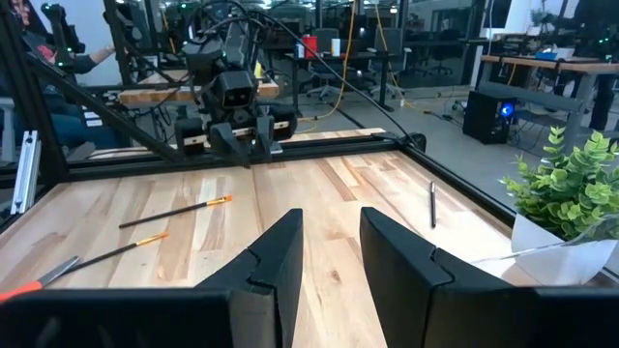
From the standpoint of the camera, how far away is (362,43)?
15.037ft

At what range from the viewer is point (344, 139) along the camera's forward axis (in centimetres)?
79.0

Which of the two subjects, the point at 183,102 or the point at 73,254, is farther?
the point at 183,102

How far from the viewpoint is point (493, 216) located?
0.485 metres

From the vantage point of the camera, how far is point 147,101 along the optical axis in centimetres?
151.2

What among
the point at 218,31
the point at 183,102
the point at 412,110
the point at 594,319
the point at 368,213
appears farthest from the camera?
the point at 412,110

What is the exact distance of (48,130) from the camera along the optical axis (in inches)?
22.60

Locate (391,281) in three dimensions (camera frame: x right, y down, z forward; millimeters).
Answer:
(21, 27, 78)

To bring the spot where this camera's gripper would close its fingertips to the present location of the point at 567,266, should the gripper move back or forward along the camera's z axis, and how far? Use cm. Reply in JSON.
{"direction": "forward", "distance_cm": 20.4}

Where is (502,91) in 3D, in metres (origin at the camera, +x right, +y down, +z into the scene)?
(2.000, -0.825, 3.209)

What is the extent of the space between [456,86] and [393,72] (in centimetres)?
120.9

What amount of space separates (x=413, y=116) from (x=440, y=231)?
13.416ft

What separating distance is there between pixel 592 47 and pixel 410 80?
2504 mm

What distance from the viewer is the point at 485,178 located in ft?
8.115

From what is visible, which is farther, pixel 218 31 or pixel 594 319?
pixel 218 31

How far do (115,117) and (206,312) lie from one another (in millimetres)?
666

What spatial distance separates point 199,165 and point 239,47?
0.900 ft

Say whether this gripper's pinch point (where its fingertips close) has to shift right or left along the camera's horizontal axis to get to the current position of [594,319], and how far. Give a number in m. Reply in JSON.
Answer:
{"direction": "right", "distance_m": 0.022}

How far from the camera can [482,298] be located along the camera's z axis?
45 mm

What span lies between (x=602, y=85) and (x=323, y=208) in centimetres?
359.4

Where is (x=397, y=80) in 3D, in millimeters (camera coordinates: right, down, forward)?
(1442, -1472, 5090)

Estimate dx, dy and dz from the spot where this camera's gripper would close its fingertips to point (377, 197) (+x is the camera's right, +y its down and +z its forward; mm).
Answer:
(110, 27, 436)

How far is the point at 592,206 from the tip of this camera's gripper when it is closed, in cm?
31.2

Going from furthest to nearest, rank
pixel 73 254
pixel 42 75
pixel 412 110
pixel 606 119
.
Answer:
pixel 412 110 → pixel 606 119 → pixel 42 75 → pixel 73 254

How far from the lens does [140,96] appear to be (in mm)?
1505

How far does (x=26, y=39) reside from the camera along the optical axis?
1.722 ft

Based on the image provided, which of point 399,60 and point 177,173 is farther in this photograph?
point 399,60
